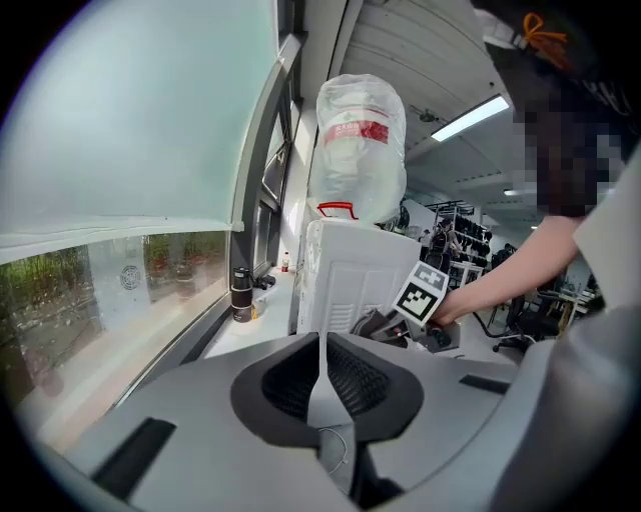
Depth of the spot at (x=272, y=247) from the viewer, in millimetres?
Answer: 1669
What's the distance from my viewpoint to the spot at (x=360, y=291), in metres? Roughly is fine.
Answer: 0.35
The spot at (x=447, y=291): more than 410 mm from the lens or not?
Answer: No.
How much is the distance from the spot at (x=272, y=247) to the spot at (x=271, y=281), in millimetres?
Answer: 608
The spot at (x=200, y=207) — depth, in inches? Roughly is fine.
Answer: 18
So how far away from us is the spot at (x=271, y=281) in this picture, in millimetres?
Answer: 1168
